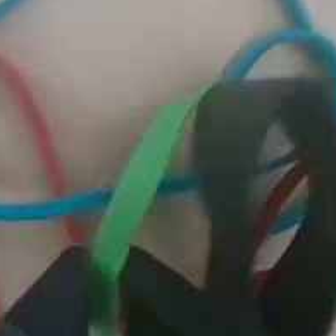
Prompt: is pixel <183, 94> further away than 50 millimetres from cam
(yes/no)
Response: Yes

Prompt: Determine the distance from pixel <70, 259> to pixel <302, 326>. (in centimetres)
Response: 4.9 centimetres

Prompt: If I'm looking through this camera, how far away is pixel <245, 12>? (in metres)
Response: 0.112 metres

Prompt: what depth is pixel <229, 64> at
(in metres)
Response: 0.113 metres

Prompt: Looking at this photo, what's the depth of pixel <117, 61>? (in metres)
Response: 0.106 metres

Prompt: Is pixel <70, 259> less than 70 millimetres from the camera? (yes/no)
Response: No

